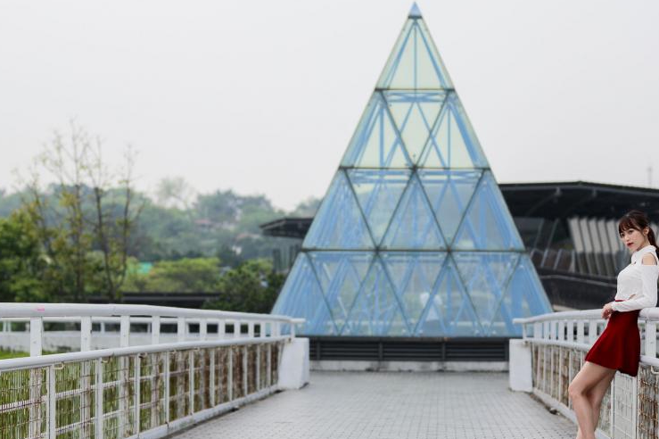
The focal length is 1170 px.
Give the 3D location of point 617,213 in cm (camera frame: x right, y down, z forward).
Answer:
(1718, -35, 6952)

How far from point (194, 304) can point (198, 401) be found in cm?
5571

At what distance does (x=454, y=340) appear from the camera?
95.4 feet

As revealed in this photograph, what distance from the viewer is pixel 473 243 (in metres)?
30.5

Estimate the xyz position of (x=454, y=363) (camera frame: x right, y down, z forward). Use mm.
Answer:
(3081, 3554, 28779)

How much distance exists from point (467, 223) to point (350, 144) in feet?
12.4

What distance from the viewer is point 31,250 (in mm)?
61775

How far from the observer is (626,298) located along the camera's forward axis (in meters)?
8.25

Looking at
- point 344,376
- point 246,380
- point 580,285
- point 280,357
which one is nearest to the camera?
point 246,380

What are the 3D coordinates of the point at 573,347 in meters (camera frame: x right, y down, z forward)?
(2.81, 1.47, 13.41)

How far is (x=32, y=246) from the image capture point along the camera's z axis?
61839mm

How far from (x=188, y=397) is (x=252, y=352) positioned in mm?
4399

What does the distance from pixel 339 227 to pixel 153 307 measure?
19.8 m

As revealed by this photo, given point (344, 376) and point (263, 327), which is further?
point (344, 376)

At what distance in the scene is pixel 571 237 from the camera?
222 ft

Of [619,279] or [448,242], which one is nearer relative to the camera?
[619,279]

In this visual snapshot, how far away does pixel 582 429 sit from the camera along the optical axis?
8590 mm

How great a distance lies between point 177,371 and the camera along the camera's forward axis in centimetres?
1252

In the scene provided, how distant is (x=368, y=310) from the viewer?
29.8 meters

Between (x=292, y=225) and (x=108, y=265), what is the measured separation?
14.7 metres

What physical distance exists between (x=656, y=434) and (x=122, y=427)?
187 inches

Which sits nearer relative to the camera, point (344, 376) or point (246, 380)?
point (246, 380)

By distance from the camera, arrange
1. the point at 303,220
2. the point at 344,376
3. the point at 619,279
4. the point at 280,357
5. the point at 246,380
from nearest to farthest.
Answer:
the point at 619,279
the point at 246,380
the point at 280,357
the point at 344,376
the point at 303,220
